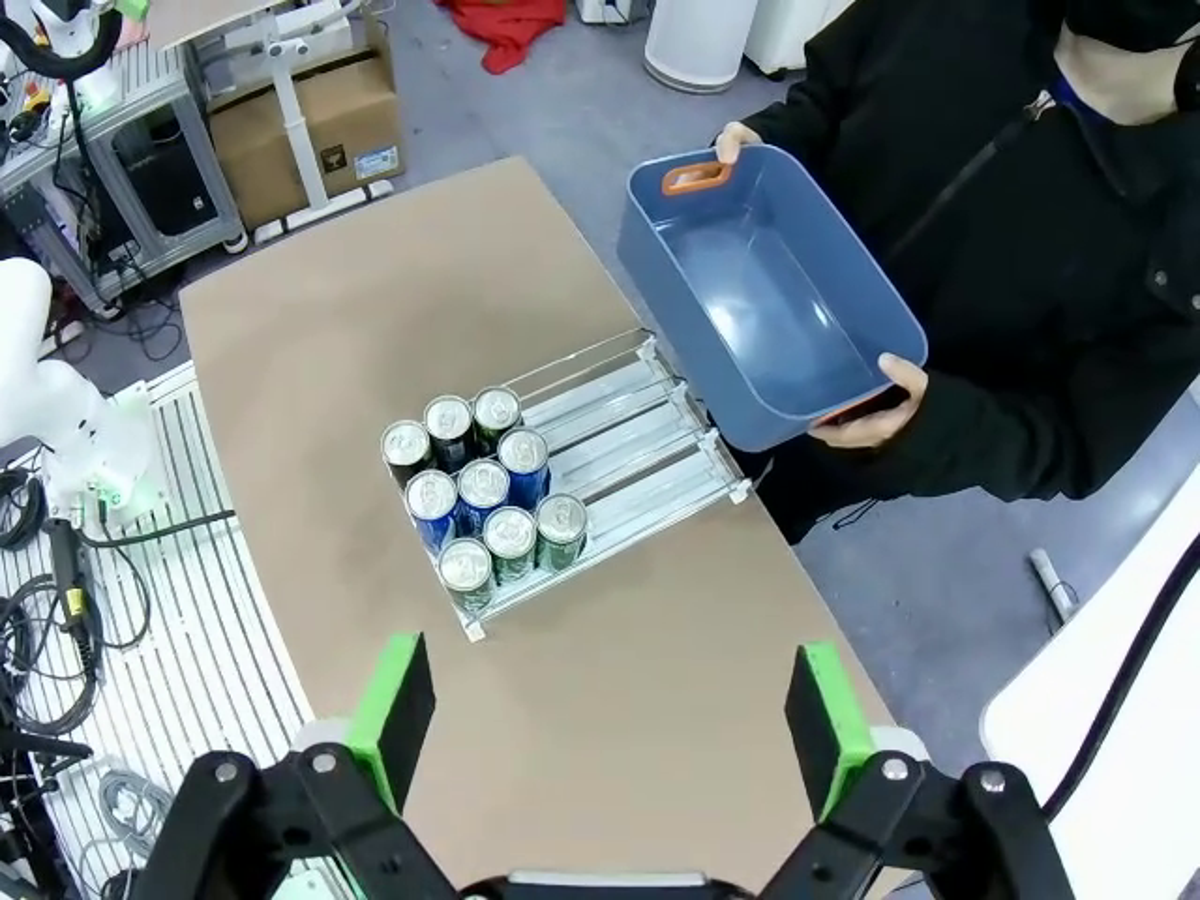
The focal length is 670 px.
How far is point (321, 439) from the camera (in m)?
0.806
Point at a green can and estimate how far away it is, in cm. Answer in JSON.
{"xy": [559, 514], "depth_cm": 65.3}
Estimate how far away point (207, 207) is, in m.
1.732
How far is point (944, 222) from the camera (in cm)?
54.3
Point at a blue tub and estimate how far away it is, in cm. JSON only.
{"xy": [777, 310], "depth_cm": 65.0}
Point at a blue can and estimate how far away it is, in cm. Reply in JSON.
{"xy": [432, 495], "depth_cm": 64.4}
